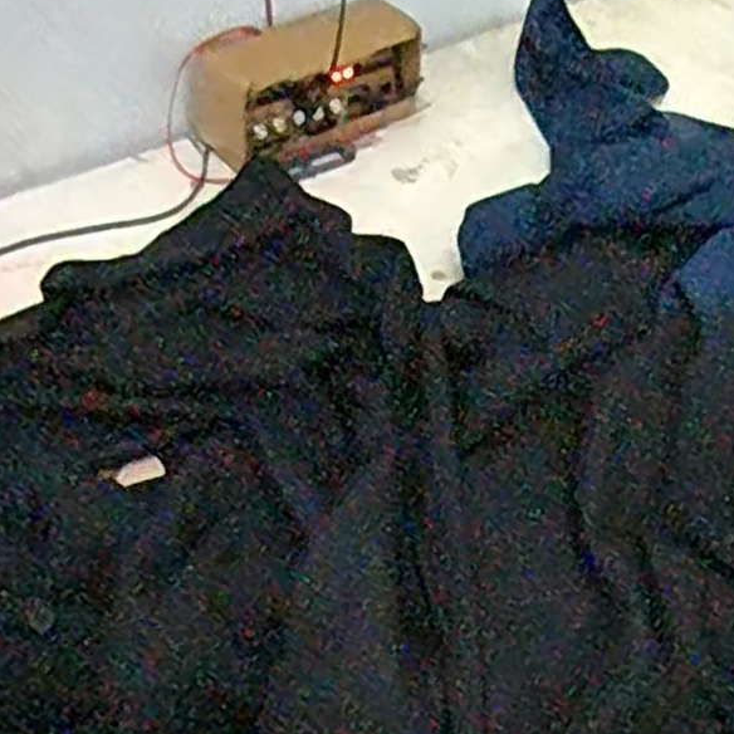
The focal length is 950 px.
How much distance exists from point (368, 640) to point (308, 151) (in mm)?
429

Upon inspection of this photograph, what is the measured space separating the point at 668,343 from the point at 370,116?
38.3cm

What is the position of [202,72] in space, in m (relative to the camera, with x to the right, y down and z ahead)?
(-0.123, -0.221, 0.744)

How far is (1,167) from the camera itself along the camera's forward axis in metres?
0.717

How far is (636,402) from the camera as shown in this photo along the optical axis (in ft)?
1.672

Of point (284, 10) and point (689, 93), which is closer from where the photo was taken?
point (284, 10)

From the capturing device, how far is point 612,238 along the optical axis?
0.582 meters

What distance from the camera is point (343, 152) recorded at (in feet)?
2.582

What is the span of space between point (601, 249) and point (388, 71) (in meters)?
0.311

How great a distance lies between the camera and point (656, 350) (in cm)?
51.9

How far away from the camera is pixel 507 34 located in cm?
94.8

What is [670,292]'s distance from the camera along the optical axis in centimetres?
53.7

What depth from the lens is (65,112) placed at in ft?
2.359

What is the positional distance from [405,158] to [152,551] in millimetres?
405

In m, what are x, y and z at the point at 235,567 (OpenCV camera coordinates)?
(-0.073, 0.112, 0.527)

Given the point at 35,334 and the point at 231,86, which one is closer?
the point at 35,334

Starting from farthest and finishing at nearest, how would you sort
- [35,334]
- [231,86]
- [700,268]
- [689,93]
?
[689,93] → [231,86] → [35,334] → [700,268]

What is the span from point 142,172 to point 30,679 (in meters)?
0.419

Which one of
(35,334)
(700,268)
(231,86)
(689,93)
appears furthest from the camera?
(689,93)

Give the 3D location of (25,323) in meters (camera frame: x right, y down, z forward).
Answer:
(-0.216, -0.027, 0.618)

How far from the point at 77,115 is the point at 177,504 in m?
0.337

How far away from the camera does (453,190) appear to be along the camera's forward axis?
76.4 cm

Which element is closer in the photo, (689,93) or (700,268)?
(700,268)
